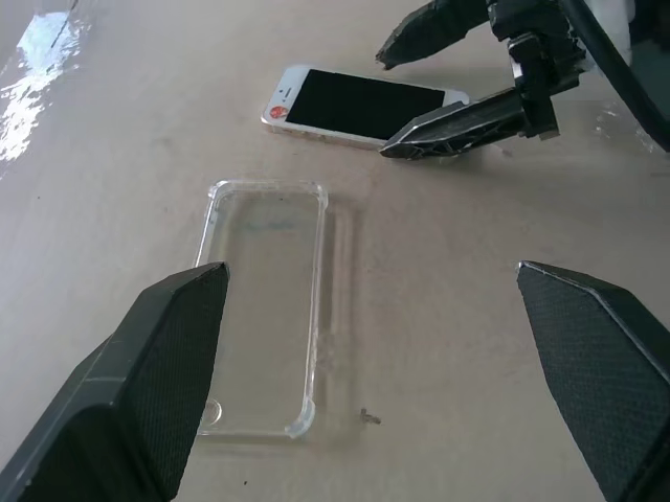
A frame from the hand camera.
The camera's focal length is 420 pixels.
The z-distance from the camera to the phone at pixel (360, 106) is 25.2 centimeters.
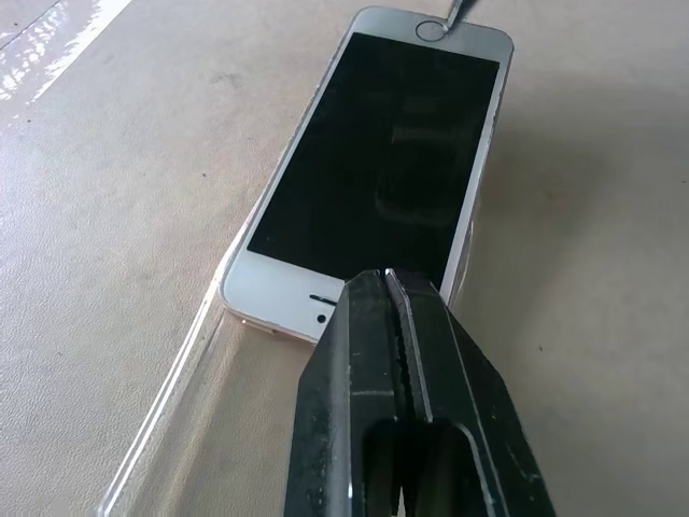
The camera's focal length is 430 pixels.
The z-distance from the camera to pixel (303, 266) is 11.3 centimeters.
